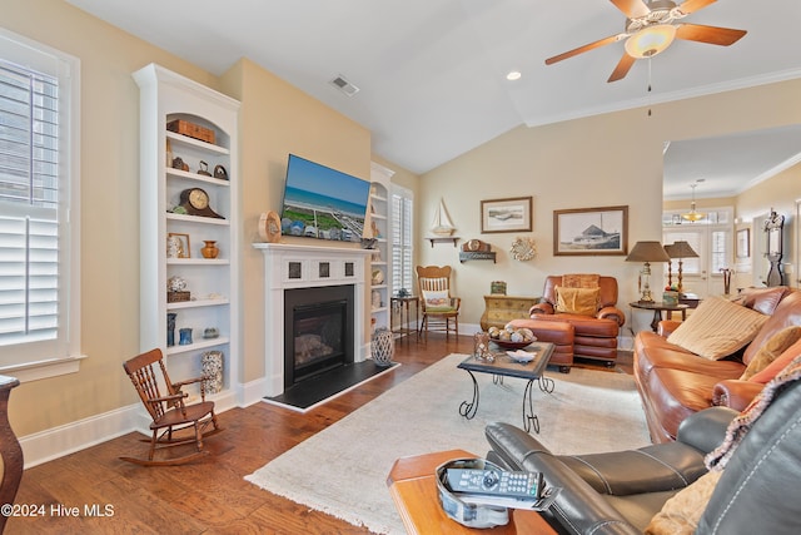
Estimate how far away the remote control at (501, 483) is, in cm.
81.9
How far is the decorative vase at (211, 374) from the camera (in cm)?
302.1
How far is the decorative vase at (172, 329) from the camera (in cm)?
281.6
